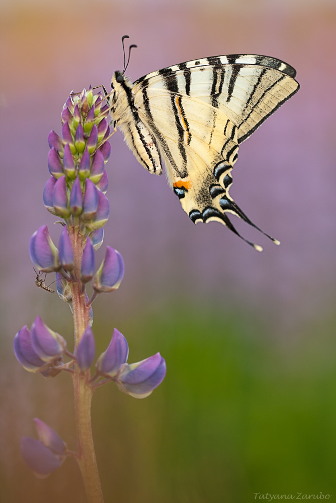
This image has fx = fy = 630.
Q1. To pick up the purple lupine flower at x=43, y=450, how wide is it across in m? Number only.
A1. 0.013

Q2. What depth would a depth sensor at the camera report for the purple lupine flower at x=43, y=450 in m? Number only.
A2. 0.140

